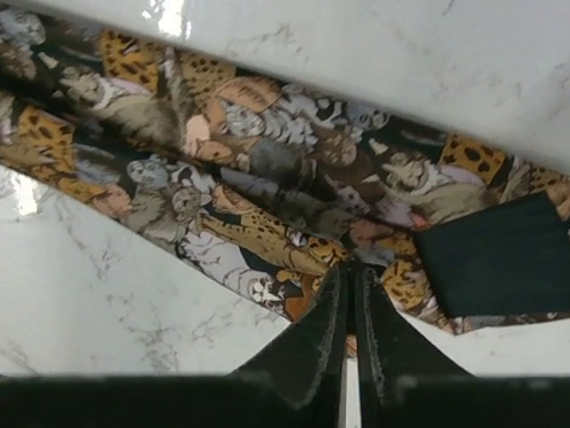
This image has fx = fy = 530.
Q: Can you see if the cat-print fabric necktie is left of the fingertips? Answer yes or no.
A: Yes
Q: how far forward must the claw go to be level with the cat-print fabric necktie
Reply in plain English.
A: Roughly 1.4 inches.
